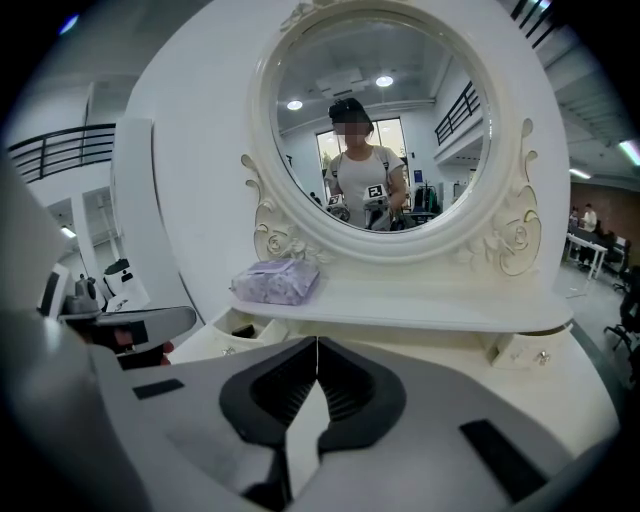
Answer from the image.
Input: In this image, which is closer: the spot at pixel column 254, row 225 or the spot at pixel column 284, row 186?
Output: the spot at pixel column 284, row 186
Input: In this image, which is closer: the spot at pixel column 247, row 262 or the spot at pixel column 358, row 242?
Output: the spot at pixel column 358, row 242
Input: how far away is the spot at pixel column 340, row 241 from the camera in this shot
Measure in centimetres.
Output: 28.4 centimetres
Input: From where this photo was taken, how far away is the spot at pixel column 310, row 301? Measure in centimetres.
Output: 27.5 centimetres
Input: Can you measure the spot at pixel column 325, row 234 to the spot at pixel column 284, row 186? Measure in centimetres.
Output: 12.9 centimetres
